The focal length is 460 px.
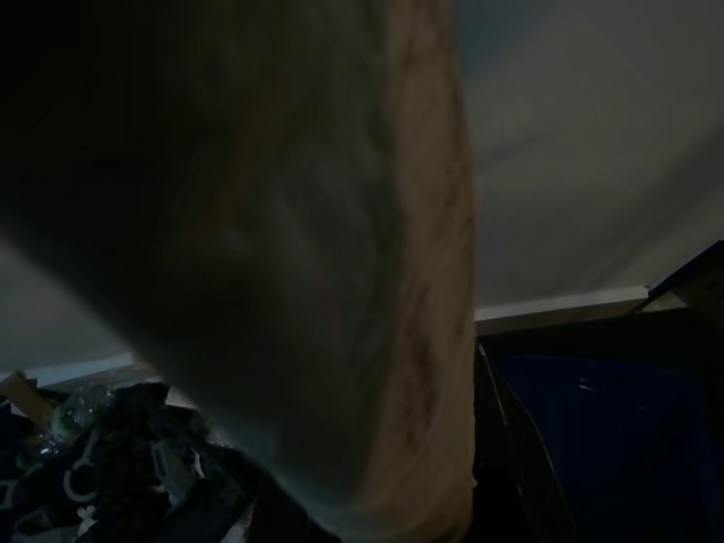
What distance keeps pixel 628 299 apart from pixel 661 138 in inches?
15.08

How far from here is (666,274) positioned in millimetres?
671

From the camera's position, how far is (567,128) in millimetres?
358

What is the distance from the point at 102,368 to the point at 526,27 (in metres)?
0.649

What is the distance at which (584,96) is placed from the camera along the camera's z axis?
1.090 feet

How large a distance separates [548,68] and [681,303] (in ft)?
2.145

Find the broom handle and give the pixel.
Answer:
[375,283]

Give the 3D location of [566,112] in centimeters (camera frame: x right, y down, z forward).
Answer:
(14.9, -11.7, 34.3)

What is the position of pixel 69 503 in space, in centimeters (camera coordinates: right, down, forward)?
(-41.6, 32.9, 64.8)

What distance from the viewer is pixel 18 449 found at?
0.663 m

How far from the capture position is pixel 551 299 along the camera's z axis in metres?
0.694

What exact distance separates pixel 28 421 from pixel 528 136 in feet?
2.508

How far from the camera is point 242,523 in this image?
0.612 metres

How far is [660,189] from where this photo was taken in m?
0.457

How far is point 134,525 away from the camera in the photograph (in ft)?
2.017
